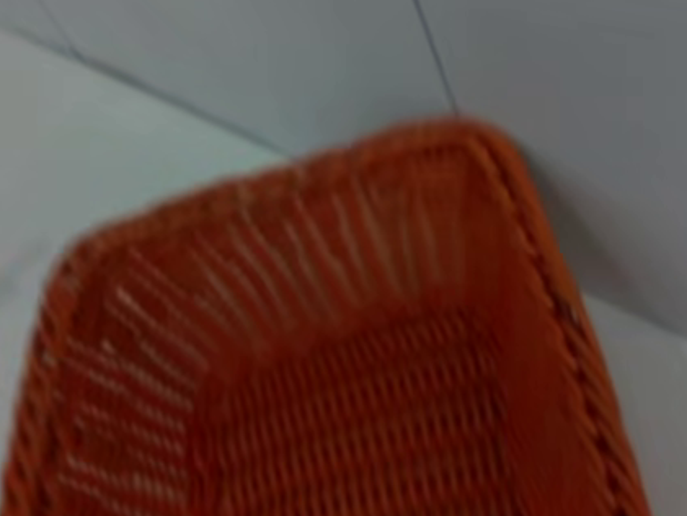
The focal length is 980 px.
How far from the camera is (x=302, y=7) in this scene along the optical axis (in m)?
0.417

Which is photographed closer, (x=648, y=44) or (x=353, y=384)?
(x=648, y=44)

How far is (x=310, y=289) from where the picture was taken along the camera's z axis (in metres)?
0.462

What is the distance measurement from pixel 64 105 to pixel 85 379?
1.055 ft

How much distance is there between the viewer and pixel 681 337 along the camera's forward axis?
0.412 m

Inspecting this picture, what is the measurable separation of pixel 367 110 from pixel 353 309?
0.094 m

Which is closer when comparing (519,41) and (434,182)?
(519,41)

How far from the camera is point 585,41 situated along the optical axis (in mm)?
305

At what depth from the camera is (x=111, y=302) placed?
0.442 meters

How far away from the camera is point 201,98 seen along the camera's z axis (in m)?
0.591

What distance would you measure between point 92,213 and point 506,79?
0.325 metres

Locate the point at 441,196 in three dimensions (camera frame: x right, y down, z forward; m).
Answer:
(0.042, -0.026, 0.419)

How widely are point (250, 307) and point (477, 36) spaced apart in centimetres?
18.2

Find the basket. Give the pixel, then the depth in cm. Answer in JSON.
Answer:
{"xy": [353, 456], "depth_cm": 42.5}

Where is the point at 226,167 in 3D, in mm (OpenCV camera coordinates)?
(-68, -53, 581)

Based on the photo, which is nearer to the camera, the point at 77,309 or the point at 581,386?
the point at 581,386

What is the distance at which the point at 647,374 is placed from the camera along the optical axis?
409mm

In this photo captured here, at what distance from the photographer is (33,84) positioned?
2.372 ft
